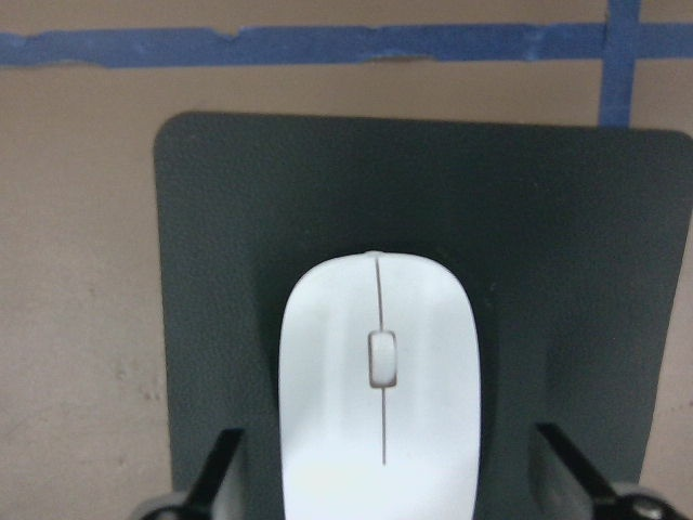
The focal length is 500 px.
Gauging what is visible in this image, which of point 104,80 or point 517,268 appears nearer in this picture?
point 104,80

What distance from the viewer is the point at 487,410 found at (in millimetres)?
169

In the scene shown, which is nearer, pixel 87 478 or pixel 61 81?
pixel 61 81

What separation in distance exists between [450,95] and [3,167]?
0.416ft

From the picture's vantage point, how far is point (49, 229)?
0.144m

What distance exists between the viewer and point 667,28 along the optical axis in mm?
144

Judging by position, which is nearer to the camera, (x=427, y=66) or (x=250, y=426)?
(x=427, y=66)

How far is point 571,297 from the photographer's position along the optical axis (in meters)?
0.161

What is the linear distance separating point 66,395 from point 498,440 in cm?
14.1

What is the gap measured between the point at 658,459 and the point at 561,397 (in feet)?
0.158

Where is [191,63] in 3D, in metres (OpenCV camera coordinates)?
(-0.043, -0.053, 0.136)

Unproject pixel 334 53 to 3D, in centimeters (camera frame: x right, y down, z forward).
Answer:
(-0.4, -5.7, 13.9)

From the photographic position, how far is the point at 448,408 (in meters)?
0.144

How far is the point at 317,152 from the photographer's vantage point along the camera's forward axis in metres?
0.145

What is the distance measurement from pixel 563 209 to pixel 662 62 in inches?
1.98

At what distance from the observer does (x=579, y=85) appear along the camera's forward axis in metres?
0.146

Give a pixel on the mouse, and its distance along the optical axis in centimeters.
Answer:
[380,374], 14.0 centimeters

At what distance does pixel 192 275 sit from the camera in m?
0.150
